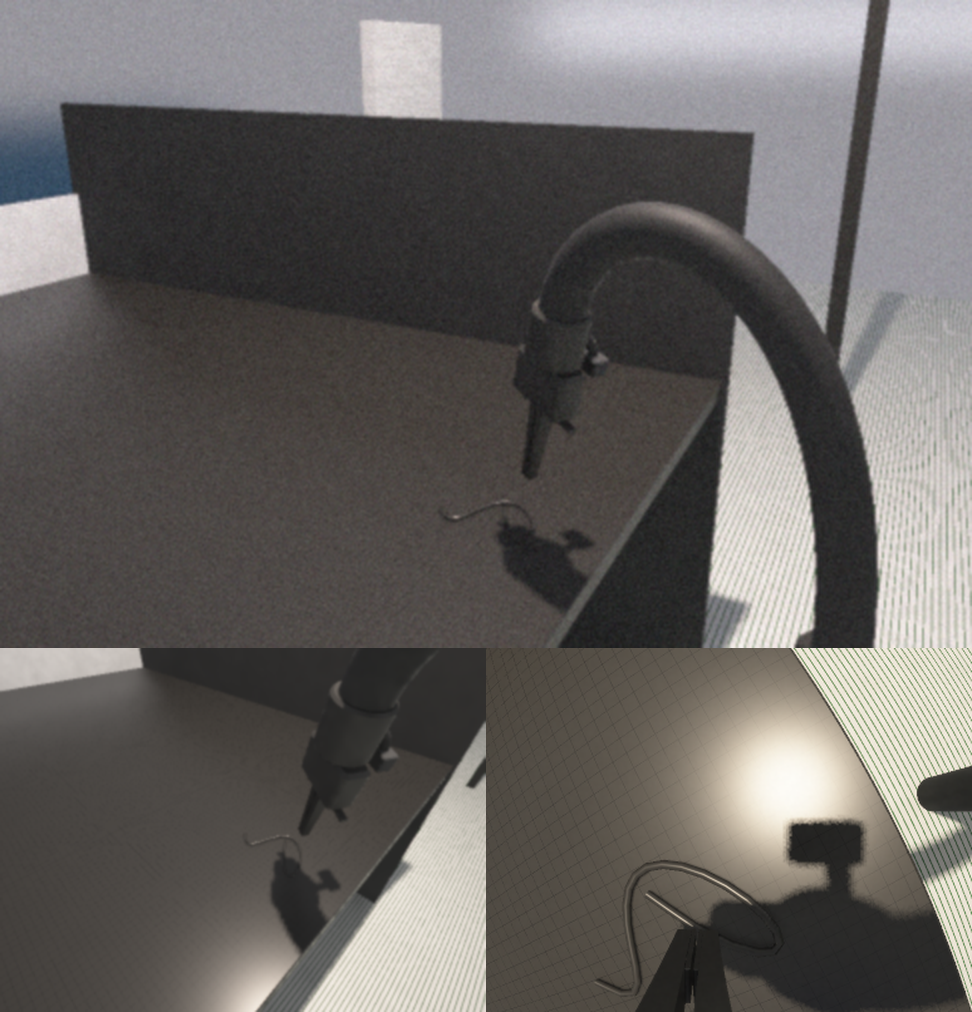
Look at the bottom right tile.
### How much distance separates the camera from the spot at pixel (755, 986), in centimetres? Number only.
22.9

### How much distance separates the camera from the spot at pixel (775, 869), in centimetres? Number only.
22.3

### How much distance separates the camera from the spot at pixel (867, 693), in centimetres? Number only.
88.1

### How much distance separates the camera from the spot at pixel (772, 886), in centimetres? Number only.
22.3

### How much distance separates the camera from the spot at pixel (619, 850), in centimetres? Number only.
24.3

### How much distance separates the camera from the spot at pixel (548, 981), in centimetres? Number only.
26.4

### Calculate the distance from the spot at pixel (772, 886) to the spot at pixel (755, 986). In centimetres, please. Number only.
6.9

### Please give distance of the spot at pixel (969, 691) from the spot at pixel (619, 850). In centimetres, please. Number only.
101.6

